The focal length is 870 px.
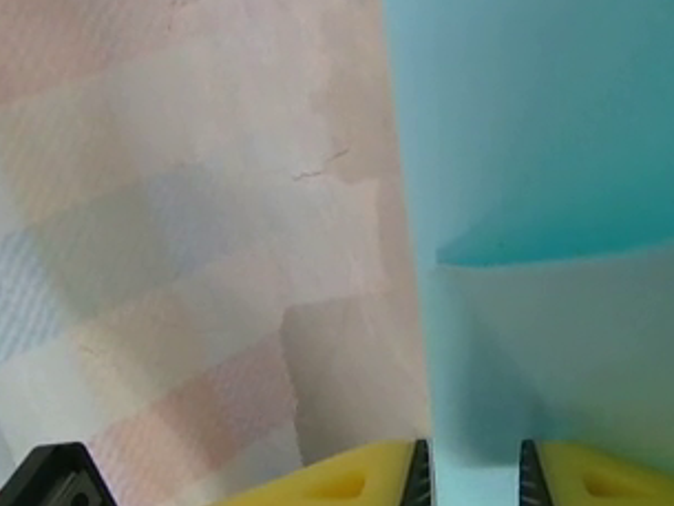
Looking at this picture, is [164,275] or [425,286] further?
[164,275]

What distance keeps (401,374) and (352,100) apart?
0.130ft

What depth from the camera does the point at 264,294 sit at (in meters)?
0.146

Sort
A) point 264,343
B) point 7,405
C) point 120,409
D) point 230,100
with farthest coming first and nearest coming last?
point 7,405 → point 120,409 → point 264,343 → point 230,100

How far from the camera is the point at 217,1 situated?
11.5 cm

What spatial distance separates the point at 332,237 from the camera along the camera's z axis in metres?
0.118

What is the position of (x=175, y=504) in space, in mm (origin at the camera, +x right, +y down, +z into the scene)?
(-46, 73, 272)

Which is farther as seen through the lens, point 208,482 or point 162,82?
point 208,482

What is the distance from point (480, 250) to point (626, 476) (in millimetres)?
27

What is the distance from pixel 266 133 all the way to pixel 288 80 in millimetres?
13

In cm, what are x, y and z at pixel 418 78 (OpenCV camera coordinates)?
(0.8, -1.8, 8.7)

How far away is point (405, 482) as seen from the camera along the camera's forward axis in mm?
81

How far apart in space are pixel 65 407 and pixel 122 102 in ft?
0.753

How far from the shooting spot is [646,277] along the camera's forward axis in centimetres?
7.2

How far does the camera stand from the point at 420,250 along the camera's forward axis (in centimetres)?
10.1

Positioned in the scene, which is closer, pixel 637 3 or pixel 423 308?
pixel 637 3

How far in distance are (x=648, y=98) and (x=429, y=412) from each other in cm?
6.3

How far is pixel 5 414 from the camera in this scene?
562 millimetres

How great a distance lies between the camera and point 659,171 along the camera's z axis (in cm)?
6.6

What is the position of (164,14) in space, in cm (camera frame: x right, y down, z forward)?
(-2.5, -3.6, 13.1)

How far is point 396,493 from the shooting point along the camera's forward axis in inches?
3.09

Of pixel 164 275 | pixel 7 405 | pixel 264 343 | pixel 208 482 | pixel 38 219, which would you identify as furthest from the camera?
pixel 7 405
